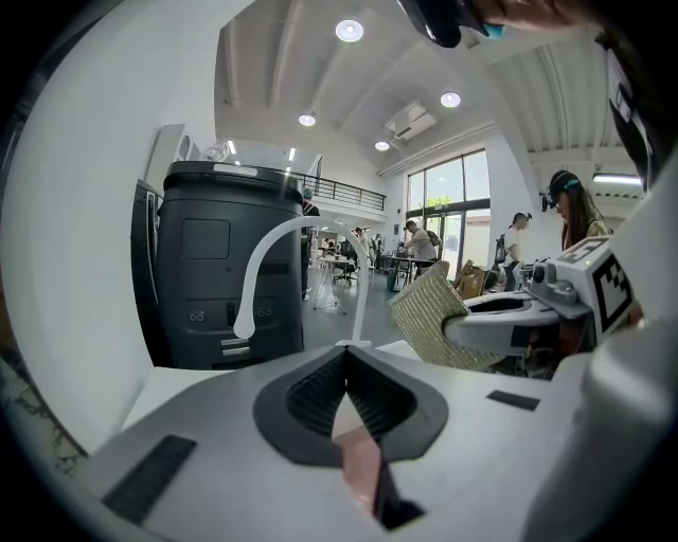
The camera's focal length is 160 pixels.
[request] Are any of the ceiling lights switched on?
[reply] Yes, several are lit.
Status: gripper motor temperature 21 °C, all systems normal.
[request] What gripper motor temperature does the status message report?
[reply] 21 °C
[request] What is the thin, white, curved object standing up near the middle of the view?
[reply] It is a white hook-shaped piece that arches over like a cane handle.
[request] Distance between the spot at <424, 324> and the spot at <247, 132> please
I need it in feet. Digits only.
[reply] 21.1
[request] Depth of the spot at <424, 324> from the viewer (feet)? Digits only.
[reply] 0.5
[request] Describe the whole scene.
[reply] A fisheye view looks out over a gripper into a bright, high-ceilinged indoor space with white walls. A large dark case stands on the left, and a woven, straw-coloured item is by another gripper-like device on the right. People and tables are in the background, near tall windows and a railed upper level.
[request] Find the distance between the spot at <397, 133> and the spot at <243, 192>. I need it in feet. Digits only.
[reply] 19.4
